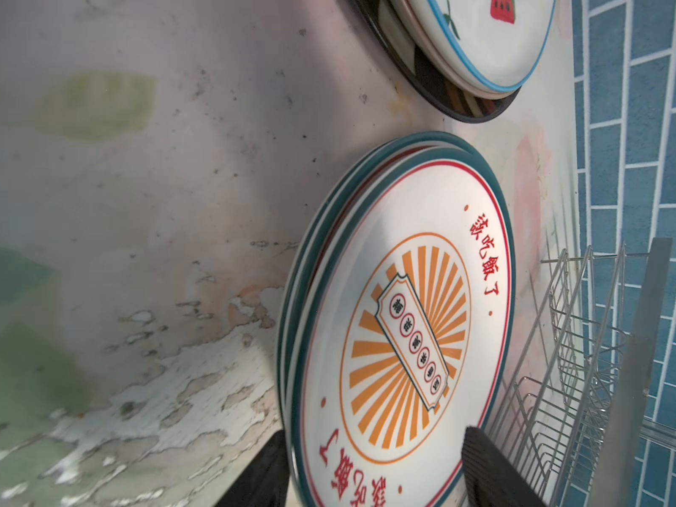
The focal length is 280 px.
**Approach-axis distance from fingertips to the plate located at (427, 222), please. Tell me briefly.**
Approx. 84 mm.

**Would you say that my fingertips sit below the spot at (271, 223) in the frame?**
Yes.

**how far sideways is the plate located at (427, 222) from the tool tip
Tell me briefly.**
Estimate: 29 mm to the right.

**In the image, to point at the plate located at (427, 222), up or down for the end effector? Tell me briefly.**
The gripper should go up.

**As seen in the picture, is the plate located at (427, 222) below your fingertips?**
No.

